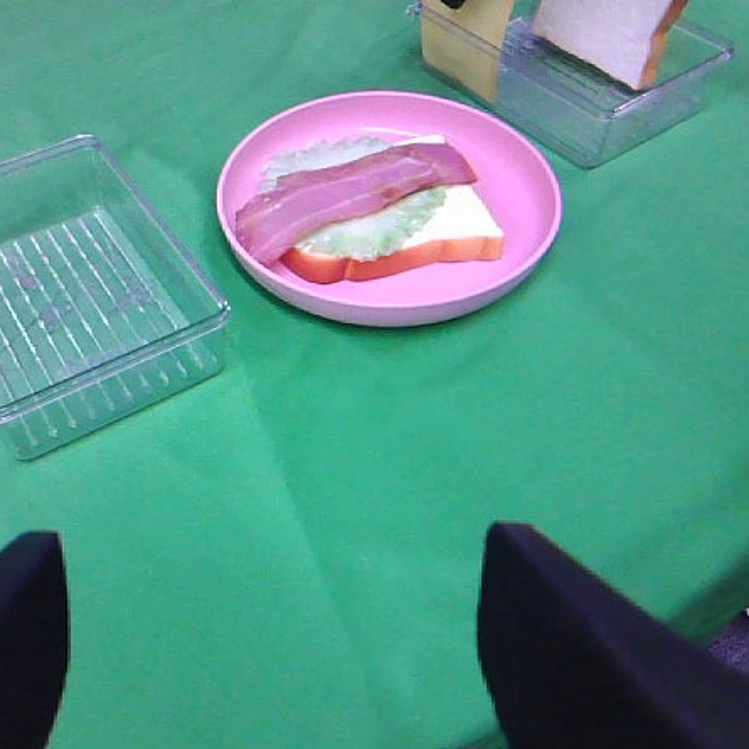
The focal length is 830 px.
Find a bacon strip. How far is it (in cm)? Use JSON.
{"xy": [308, 201], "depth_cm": 51.0}
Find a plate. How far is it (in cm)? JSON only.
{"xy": [517, 185], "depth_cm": 53.6}
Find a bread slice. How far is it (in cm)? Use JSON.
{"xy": [618, 34], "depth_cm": 61.5}
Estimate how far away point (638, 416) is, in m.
0.436
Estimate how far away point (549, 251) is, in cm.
51.9
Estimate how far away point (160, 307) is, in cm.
49.8
